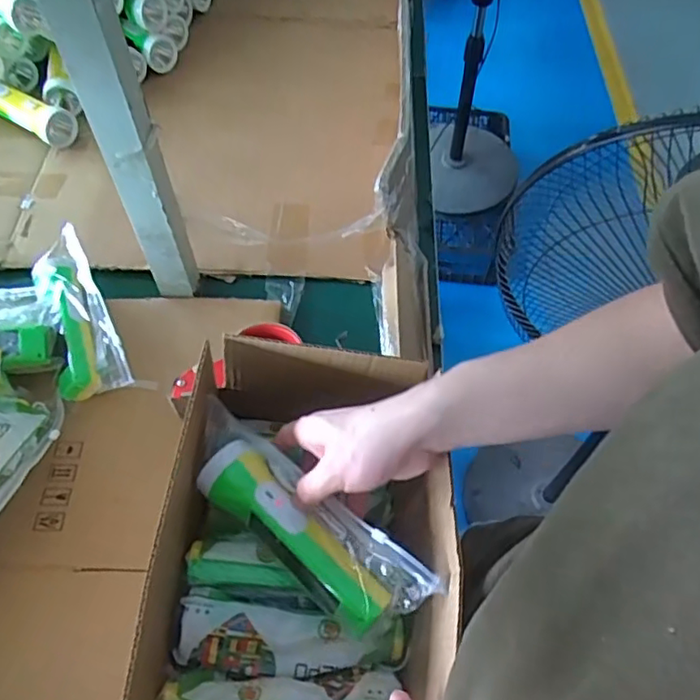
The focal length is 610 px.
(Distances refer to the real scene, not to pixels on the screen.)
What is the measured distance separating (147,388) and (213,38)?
67.4cm

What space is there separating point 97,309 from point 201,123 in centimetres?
36.4

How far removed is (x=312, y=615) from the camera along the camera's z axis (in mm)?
458

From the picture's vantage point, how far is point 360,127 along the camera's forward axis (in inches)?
36.22

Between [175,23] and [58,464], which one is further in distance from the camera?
[175,23]

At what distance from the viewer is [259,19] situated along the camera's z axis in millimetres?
1032

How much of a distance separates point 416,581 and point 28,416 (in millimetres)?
427

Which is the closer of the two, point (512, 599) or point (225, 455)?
point (512, 599)

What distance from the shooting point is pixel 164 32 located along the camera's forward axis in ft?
3.06

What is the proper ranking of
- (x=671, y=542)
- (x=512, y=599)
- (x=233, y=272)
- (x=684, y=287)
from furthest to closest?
(x=233, y=272) > (x=684, y=287) > (x=512, y=599) > (x=671, y=542)

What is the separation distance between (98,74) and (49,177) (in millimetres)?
403

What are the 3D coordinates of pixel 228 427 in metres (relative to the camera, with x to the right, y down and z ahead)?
(-0.097, 0.062, 0.484)

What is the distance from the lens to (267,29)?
1.01 metres

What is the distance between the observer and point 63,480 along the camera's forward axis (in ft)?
2.00

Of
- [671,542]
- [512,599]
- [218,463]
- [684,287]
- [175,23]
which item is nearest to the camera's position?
[671,542]

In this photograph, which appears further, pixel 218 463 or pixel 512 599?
pixel 218 463

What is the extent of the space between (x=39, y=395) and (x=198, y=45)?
65.3 centimetres

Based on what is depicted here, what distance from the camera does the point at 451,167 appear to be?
165.7cm

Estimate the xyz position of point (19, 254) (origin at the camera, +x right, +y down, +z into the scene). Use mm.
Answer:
(-414, -120, 762)

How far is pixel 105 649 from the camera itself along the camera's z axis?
0.52 metres

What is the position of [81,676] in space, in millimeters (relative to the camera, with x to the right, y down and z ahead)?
(-225, 274, 510)

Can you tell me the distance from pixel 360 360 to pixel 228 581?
198 millimetres

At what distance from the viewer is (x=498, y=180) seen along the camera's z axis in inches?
65.84
